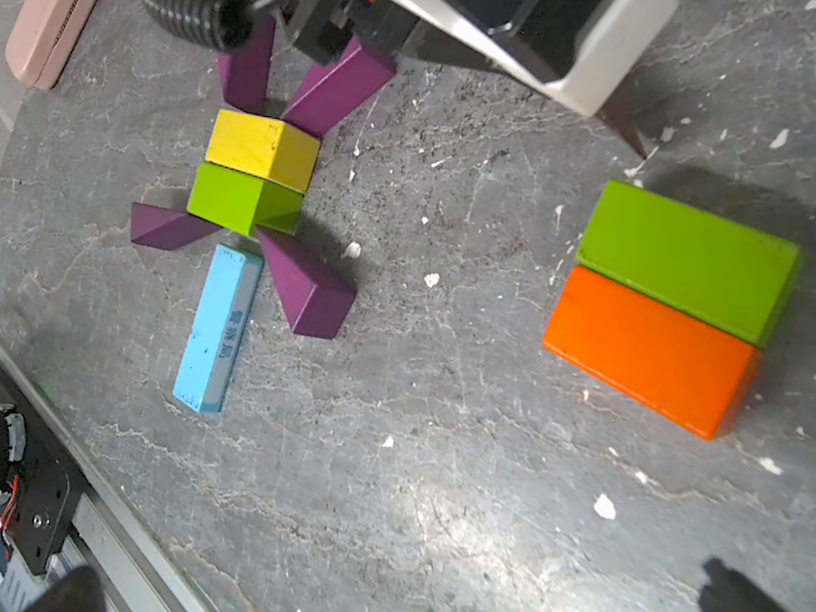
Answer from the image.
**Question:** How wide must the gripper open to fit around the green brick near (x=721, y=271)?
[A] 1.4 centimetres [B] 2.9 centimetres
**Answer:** [B]

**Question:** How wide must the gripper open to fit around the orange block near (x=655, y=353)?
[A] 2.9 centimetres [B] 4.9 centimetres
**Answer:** [A]

